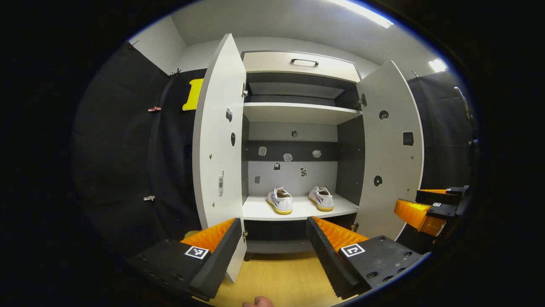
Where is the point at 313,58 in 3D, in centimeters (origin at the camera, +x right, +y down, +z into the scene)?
(17.9, -46.8, 43.9)

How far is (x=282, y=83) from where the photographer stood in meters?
0.55

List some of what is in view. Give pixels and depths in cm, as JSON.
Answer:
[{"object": "back wall", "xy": [293, 175], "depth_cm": 71.1}, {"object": "shoe cabinet", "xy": [298, 113], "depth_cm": 55.4}]

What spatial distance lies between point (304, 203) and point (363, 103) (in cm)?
54.9

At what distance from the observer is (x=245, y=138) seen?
0.62m

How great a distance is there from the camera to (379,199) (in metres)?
0.32

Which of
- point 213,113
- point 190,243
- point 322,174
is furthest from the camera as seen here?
point 322,174

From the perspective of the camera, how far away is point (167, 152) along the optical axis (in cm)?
77.9

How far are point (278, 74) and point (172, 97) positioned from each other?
0.92 m

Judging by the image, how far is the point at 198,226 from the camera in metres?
0.81

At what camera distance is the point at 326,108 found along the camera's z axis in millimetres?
477

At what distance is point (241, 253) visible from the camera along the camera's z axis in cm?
36.1

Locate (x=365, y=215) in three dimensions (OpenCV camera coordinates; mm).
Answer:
(353, 263, 378)

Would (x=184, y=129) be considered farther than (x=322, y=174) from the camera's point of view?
Yes

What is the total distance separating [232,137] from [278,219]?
1.151 ft

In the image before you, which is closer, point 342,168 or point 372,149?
point 372,149

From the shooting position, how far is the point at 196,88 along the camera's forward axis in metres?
0.86

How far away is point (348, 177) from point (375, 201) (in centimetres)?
23.8
